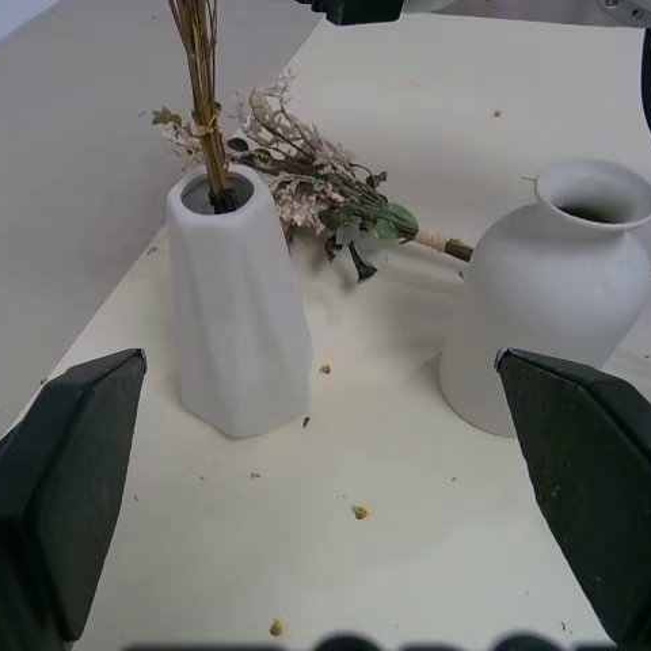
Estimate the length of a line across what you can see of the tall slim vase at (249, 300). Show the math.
Physical size ≈ 5.5 cm
Opposite edges: (175, 306), (299, 297)
Size in pixels = √((299 - 175)² + (306 - 297)²) = 124 px
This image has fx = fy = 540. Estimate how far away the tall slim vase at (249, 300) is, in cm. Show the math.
Depth = focal length × physical size / size in pixels = 540 × 5.5 / 124 = 24.0 cm
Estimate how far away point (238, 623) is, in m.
0.224
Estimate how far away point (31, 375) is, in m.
0.314
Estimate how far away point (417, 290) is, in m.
0.338
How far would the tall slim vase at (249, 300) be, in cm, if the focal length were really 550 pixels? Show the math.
Depth = focal length × physical size / size in pixels = 550 × 5.5 / 124 = 24.4 cm
